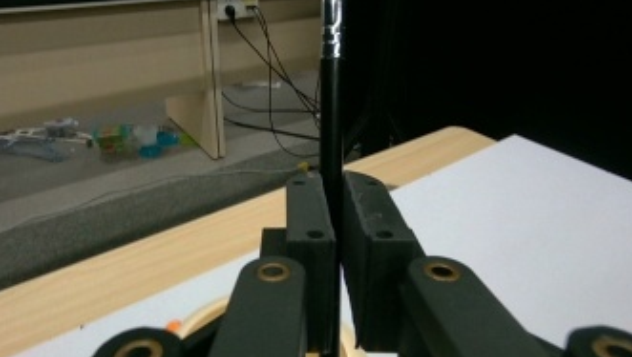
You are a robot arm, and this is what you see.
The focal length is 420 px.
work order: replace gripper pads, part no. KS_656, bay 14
### what's the real distance the thin black brush seen at (329, 140) to point (157, 126)
Report lengths in m. Tell me briefly.
About 2.03 m apart.

### What depth would a depth sensor at the camera report for the thin black brush seen at (329, 140) in m? Tell me briefly.
0.10 m from the camera.

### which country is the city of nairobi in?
kenya

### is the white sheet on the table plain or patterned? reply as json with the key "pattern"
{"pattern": "plain"}

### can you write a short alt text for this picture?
a black robot gripper holds a thin dark stick with a shiny metal band upright over a table.

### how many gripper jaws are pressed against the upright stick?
two jaws

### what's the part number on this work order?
KS_656

